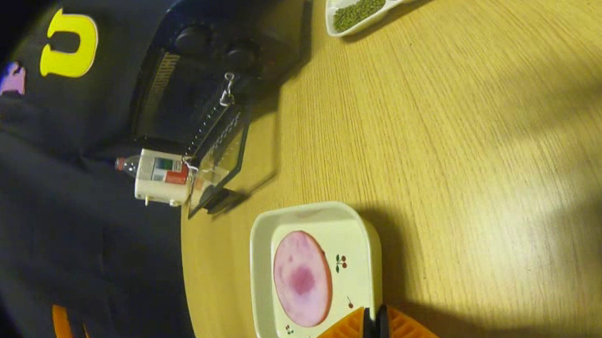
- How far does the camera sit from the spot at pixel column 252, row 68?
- 30.6 centimetres
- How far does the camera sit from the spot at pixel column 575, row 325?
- 4.7 centimetres
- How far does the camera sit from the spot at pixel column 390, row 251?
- 14.9 centimetres
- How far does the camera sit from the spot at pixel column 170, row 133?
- 50.5 centimetres
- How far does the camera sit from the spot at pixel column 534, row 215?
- 8.5 centimetres
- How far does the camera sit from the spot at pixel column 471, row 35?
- 13.5 centimetres
